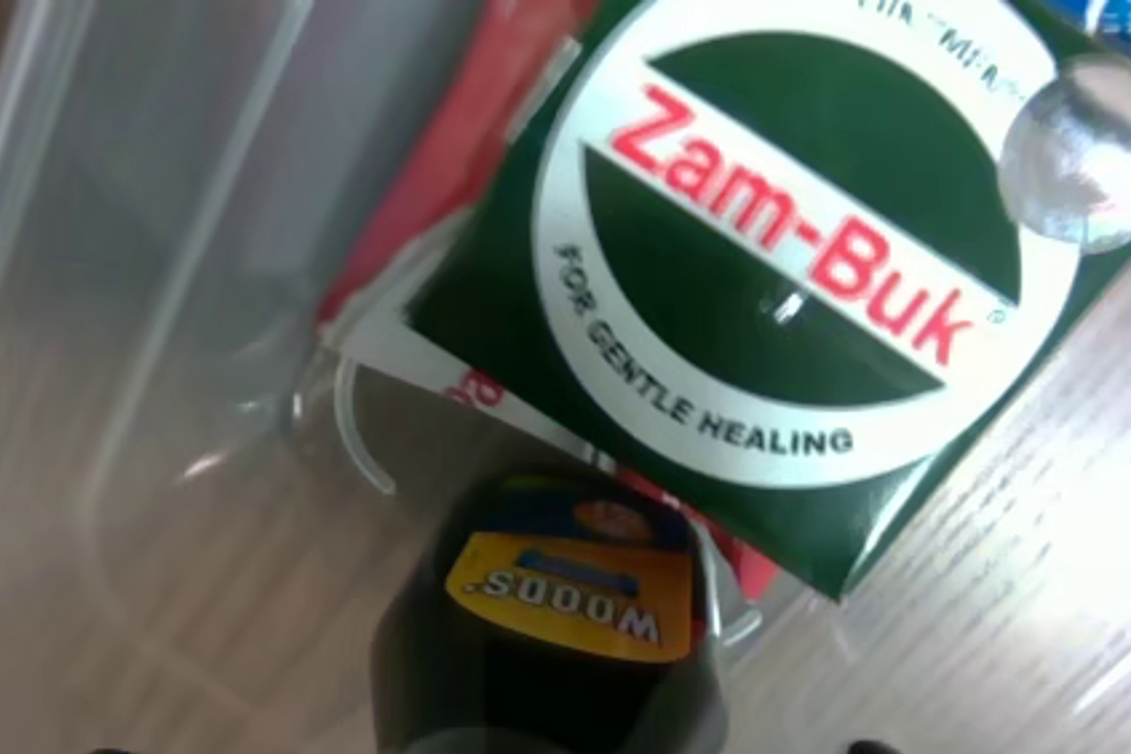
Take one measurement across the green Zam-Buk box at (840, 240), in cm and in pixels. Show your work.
Real span ~ 5.8 cm
Endpoints: (571, 67), (1036, 367)
Apparent span = sqrt((1036 - 571)**2 + (367 - 67)**2) = 553 px
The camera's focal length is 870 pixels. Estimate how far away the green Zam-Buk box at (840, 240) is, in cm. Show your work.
Depth = focal length * real span / apparent span = 870 * 5.8 / 553 = 9.1 cm
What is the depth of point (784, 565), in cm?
10.1
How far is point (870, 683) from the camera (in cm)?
17.9
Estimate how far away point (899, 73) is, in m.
0.09
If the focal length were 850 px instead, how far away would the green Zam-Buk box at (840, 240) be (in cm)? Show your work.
Depth = focal length * real span / apparent span = 850 * 5.8 / 553 = 8.9 cm
